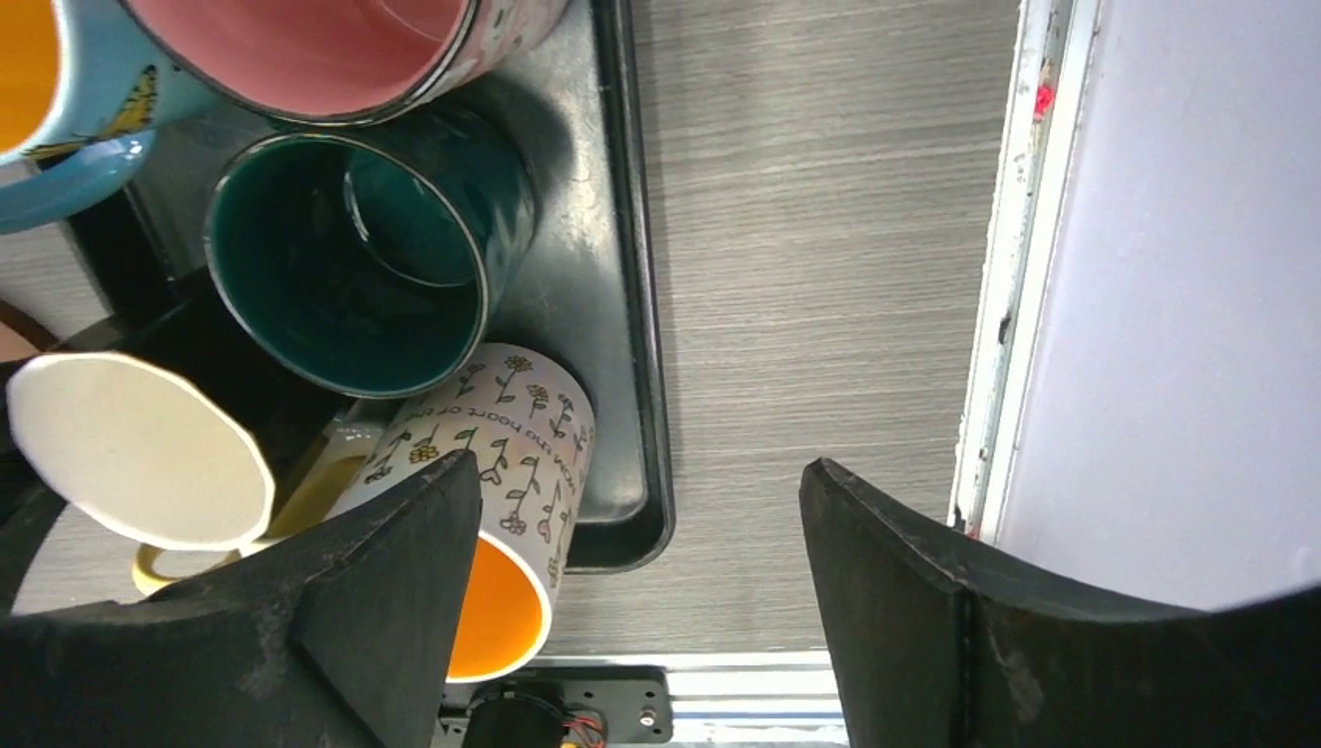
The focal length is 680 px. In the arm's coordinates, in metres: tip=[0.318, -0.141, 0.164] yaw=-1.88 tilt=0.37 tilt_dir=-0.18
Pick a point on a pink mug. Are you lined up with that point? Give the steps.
Pink mug: at (323, 61)
Going straight down, the gripper lands at: (663, 246)
Offset right in the picture ~ -0.090 m
Offset up in the picture ~ 0.076 m
Picture right, in the arm's axes = (cos(yaw), sin(yaw)) = (cos(-1.88), sin(-1.88)) = (-0.304, -0.953)
Picture up, in the arm's axes = (-sin(yaw), cos(yaw)) = (0.953, -0.304)
Move = offset right * picture right + offset up * picture up = -0.090 * (-0.304, -0.953) + 0.076 * (0.953, -0.304) = (0.100, 0.063) m
Goal = tip + move = (0.318, -0.141) + (0.100, 0.063) = (0.418, -0.078) m
Length of the move = sqrt(0.100**2 + 0.063**2) = 0.118 m
Lined up (within 0.02 m)? 0.118 >= 0.02, so no
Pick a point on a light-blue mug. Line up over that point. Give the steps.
Light-blue mug: at (94, 86)
Going straight down, the gripper lands at: (663, 246)
Offset right in the picture ~ -0.133 m
Offset up in the picture ~ 0.073 m
Picture right, in the arm's axes = (cos(yaw), sin(yaw)) = (cos(-1.88), sin(-1.88)) = (-0.304, -0.953)
Picture up, in the arm's axes = (-sin(yaw), cos(yaw)) = (0.953, -0.304)
Move = offset right * picture right + offset up * picture up = -0.133 * (-0.304, -0.953) + 0.073 * (0.953, -0.304) = (0.110, 0.105) m
Goal = tip + move = (0.318, -0.141) + (0.110, 0.105) = (0.428, -0.036) m
Length of the move = sqrt(0.110**2 + 0.105**2) = 0.152 m
Lined up before moving (within 0.02 m)? 0.152 >= 0.02, so no
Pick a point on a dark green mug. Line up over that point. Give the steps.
Dark green mug: at (373, 222)
Going straight down, the gripper lands at: (663, 246)
Offset right in the picture ~ -0.121 m
Offset up in the picture ~ 0.011 m
Picture right, in the arm's axes = (cos(yaw), sin(yaw)) = (cos(-1.88), sin(-1.88)) = (-0.304, -0.953)
Picture up, in the arm's axes = (-sin(yaw), cos(yaw)) = (0.953, -0.304)
Move = offset right * picture right + offset up * picture up = -0.121 * (-0.304, -0.953) + 0.011 * (0.953, -0.304) = (0.047, 0.112) m
Goal = tip + move = (0.318, -0.141) + (0.047, 0.112) = (0.365, -0.029) m
Length of the move = sqrt(0.047**2 + 0.112**2) = 0.121 m
Lined up before moving (within 0.02 m)? 0.121 >= 0.02, so no
